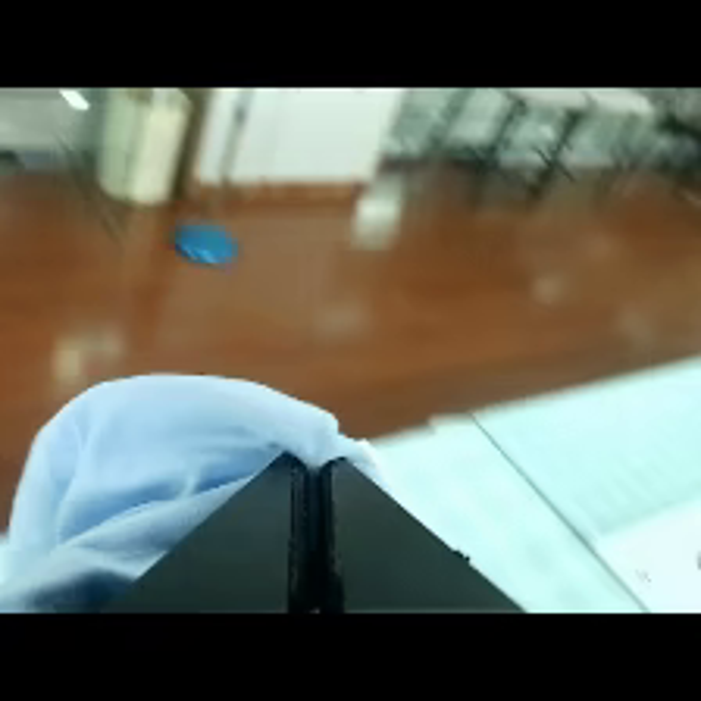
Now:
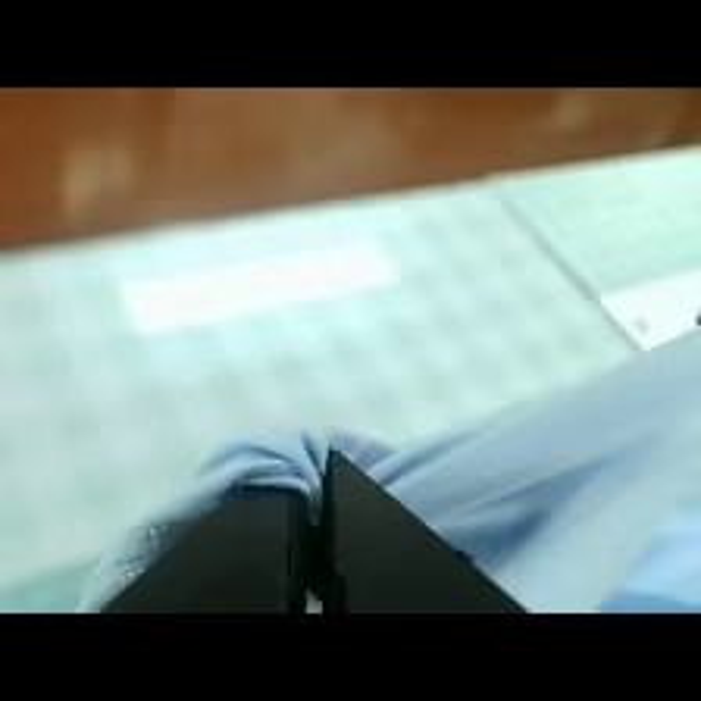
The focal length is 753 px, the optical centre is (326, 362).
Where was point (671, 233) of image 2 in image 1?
[664, 463]
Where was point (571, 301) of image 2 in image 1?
[566, 551]
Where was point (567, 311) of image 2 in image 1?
[564, 563]
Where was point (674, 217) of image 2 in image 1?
[665, 445]
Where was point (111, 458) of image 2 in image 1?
out of view
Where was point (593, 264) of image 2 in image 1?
[586, 505]
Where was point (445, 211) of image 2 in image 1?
[433, 454]
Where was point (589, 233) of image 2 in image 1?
[581, 469]
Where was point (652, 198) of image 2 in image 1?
[641, 425]
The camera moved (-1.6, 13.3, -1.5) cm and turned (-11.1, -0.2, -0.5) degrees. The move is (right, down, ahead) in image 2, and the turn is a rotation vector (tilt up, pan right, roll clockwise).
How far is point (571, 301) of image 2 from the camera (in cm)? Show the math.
In image 1: (566, 551)
Lens distortion: small
Corrected for the turn = (566, 551) rotated by (11.1, 0.2, 0.5) degrees = (561, 403)
Shift in y = 403 - 301 = 102 px
Pixels from centre = 403 - 362 = 41 px
Depth = (focal length * move down - pixels from centre * move ahead) / shift = (753 * 13.3 - 41 * (-1.5)) / 102 = (10014.9 - (-61.5)) / 102 = 10076.4 / 102 = 98.8 cm
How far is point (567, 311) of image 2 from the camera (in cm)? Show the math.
In image 1: (564, 563)
Lens distortion: small
Corrected for the turn = (564, 563) rotated by (11.1, 0.2, 0.5) degrees = (558, 415)
Shift in y = 415 - 311 = 104 px
Pixels from centre = 415 - 362 = 53 px
Depth = (focal length * move down - pixels from centre * move ahead) / shift = (753 * 13.3 - 53 * (-1.5)) / 104 = (10014.9 - (-79.5)) / 104 = 10094.4 / 104 = 97.1 cm
